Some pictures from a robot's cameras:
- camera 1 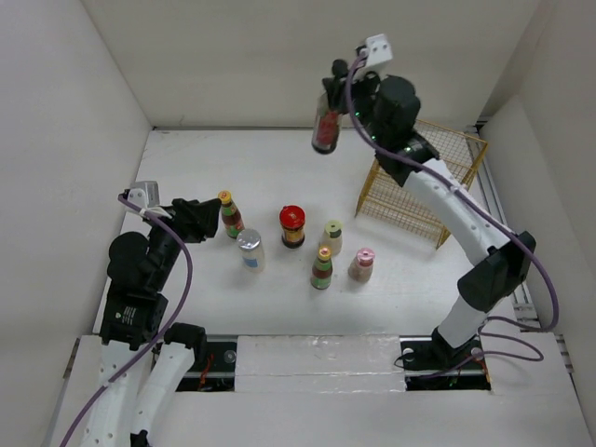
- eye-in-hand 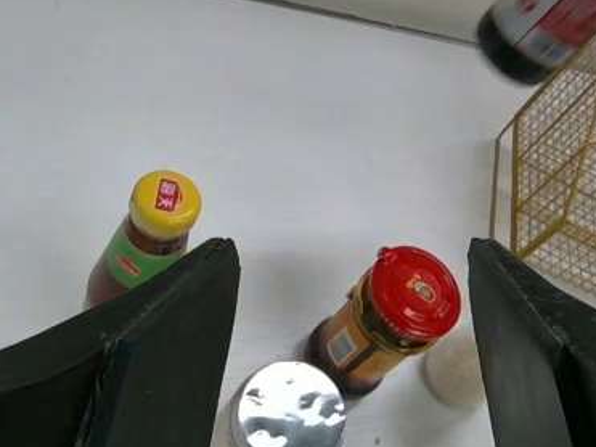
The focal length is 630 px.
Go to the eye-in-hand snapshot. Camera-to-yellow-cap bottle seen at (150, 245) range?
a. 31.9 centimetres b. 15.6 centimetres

a. 31.9 centimetres

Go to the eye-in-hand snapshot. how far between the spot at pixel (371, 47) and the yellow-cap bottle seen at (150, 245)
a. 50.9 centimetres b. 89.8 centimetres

a. 50.9 centimetres

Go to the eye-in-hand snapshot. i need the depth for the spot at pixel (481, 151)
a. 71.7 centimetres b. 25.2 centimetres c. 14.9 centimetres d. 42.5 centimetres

a. 71.7 centimetres

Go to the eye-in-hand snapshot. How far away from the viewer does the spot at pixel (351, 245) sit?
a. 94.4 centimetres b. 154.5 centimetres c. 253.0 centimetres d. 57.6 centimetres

d. 57.6 centimetres

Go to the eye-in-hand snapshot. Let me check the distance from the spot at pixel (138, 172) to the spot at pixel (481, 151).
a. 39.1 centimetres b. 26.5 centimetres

a. 39.1 centimetres

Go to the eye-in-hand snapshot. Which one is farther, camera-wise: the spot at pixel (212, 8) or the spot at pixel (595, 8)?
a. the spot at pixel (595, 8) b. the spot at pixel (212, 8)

b. the spot at pixel (212, 8)

